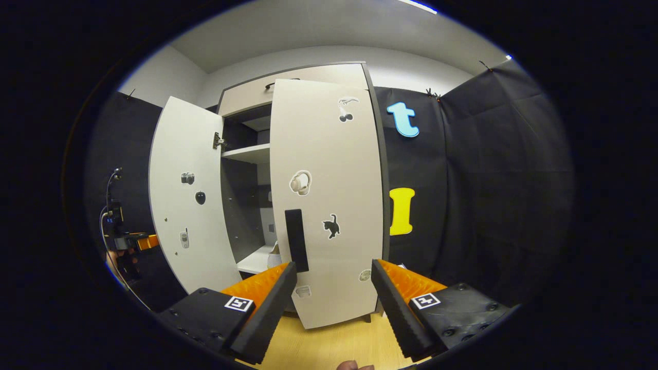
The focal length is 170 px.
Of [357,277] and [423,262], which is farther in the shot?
[423,262]

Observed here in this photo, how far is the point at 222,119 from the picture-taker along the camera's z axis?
437mm

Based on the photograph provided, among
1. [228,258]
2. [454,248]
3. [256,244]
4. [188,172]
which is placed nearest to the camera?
[188,172]

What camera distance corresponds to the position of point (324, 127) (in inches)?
13.76

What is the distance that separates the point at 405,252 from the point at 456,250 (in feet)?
1.216

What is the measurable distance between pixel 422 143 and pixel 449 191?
0.411m

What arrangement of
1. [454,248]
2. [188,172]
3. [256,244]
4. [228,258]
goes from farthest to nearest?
[454,248]
[256,244]
[228,258]
[188,172]

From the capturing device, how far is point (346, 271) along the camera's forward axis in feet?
1.242

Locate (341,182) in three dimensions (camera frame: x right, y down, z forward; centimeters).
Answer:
(2.5, -1.7, 36.6)

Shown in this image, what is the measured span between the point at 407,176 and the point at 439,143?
1.253ft

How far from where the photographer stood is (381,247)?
1.290ft

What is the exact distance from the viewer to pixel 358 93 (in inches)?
14.96

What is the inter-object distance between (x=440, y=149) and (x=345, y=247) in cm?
100.5

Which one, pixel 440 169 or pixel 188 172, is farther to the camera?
pixel 440 169

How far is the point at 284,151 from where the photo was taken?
32.3 centimetres

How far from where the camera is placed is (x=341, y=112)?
36.2 cm

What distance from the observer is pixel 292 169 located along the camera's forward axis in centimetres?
33.0

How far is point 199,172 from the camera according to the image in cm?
35.3

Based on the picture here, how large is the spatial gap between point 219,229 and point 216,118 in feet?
1.342

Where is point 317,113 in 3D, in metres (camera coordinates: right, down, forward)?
(-0.027, -0.196, 0.343)

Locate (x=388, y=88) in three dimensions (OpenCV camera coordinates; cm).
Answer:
(41.7, -81.2, 92.0)

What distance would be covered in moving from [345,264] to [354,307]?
21.4cm

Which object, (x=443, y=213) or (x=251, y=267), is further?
(x=443, y=213)
